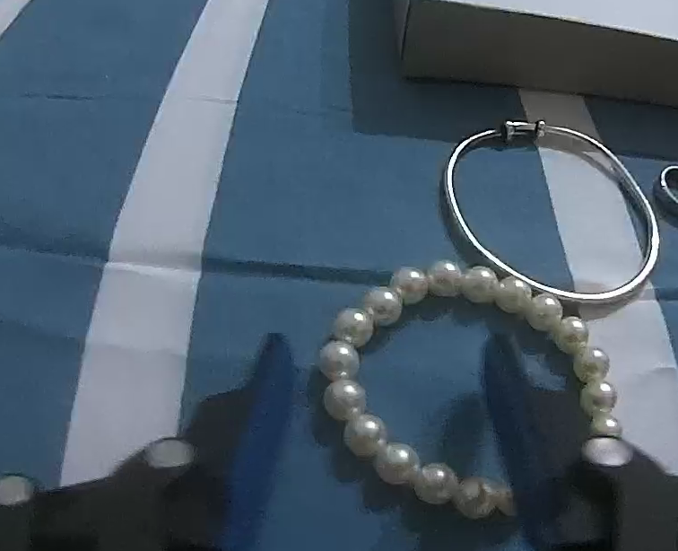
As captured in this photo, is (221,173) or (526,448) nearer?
(526,448)

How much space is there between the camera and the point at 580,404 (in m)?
0.13

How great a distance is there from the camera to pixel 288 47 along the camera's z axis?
20.3cm

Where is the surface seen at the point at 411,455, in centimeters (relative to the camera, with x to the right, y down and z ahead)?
(1.5, 4.0, 11.6)

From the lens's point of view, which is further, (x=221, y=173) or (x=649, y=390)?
(x=221, y=173)

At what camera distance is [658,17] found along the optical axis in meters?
0.24

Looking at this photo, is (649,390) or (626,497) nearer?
(626,497)

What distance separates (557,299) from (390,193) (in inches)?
2.31

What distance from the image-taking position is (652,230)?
0.16 meters

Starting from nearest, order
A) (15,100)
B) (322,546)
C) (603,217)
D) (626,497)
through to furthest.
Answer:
(626,497) < (322,546) < (603,217) < (15,100)

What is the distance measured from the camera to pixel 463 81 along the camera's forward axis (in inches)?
7.60

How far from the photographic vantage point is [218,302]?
0.464 feet

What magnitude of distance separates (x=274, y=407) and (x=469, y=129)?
0.396 feet

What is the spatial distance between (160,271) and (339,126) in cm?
7.6

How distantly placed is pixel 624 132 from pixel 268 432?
17.1 centimetres

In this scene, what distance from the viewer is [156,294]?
0.14 metres

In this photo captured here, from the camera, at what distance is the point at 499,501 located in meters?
0.11

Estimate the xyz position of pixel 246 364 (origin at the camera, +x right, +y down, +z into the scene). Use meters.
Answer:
(-0.023, 0.022, 0.133)

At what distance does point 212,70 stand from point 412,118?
7.8 centimetres

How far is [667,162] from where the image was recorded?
178mm

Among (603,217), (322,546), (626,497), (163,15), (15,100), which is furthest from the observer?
(163,15)

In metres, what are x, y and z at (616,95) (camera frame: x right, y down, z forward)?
(0.111, -0.071, 0.193)

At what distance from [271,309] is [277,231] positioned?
25 mm
